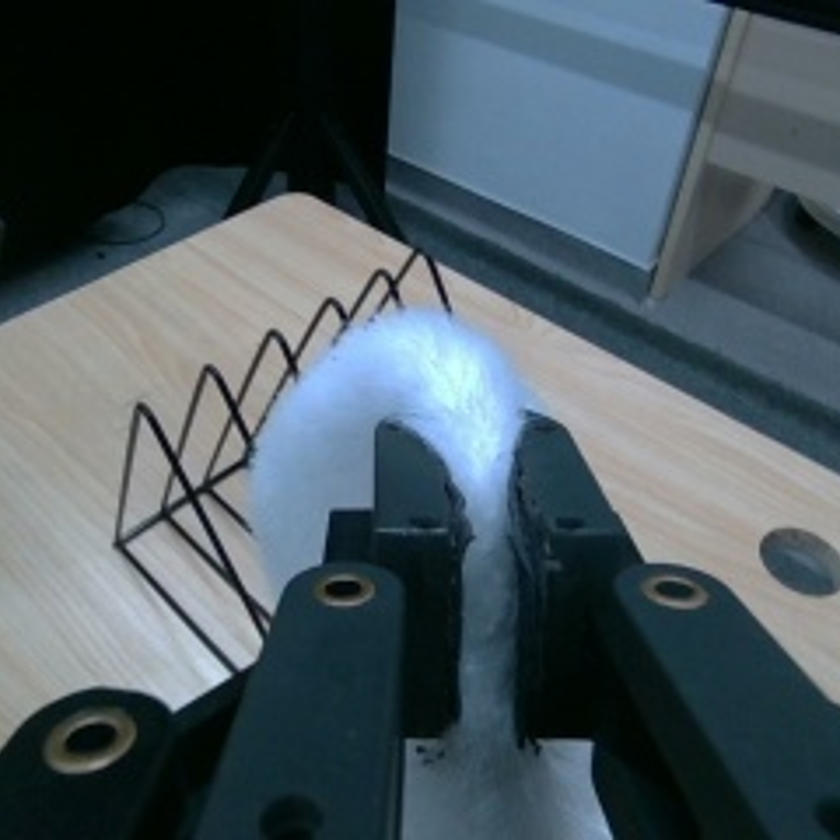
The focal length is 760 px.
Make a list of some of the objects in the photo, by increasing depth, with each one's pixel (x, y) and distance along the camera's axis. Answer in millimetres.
- black wire rack: [183, 526]; 460 mm
- black tripod: [313, 148]; 1633 mm

